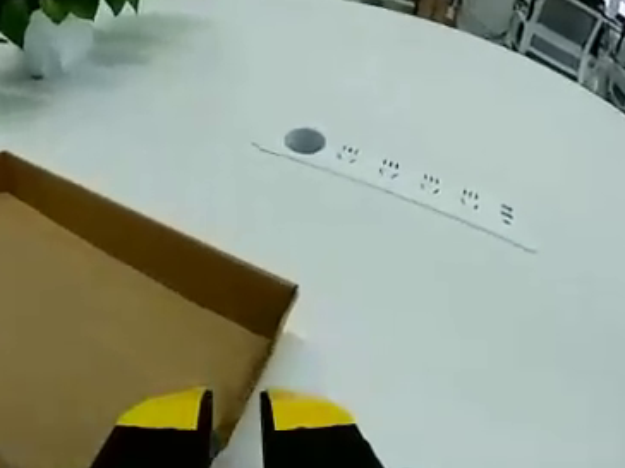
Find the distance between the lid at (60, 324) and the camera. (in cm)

Approximately 15.0 centimetres.

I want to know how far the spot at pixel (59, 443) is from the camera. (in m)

Approximately 0.097 metres.

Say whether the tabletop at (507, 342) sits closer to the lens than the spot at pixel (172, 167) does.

Yes.

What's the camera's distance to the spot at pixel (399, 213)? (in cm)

Approximately 30.0 centimetres.

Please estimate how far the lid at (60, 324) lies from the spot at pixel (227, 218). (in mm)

Approximately 154 millimetres.

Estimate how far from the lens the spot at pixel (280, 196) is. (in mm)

Approximately 298 millimetres.

